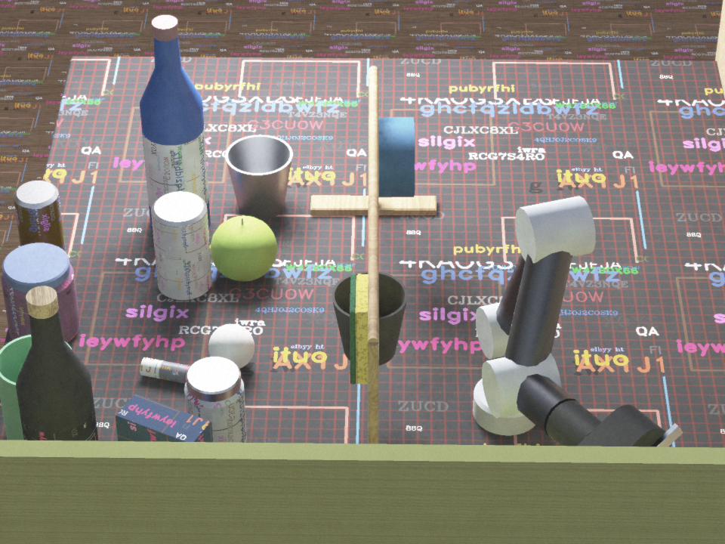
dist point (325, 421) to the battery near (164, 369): 0.20 metres.
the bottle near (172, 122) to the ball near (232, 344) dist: 0.29 metres.
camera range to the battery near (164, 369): 2.29 metres.
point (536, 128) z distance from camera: 2.68 metres.
